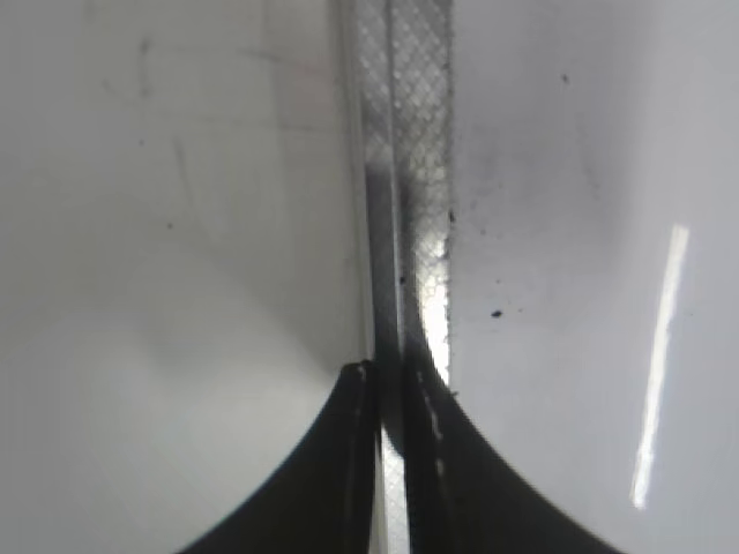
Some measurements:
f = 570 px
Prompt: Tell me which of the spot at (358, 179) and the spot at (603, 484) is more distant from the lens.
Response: spot at (603, 484)

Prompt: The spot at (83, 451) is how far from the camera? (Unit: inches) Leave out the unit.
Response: 5.0

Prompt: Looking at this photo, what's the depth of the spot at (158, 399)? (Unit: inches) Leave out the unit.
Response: 4.9

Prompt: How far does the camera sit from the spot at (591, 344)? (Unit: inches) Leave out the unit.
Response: 4.8

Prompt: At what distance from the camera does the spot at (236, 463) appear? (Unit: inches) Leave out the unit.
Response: 5.2

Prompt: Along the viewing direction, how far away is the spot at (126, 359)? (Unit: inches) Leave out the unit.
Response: 4.7

